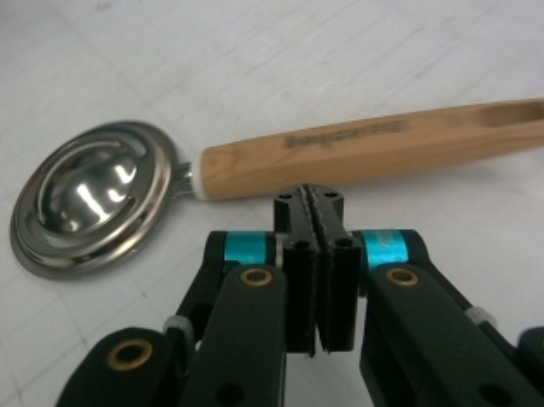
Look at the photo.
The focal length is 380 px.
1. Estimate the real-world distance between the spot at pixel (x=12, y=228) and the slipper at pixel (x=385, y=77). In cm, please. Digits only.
not in frame
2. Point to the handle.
(x=382, y=149)
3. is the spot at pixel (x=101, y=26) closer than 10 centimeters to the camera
no
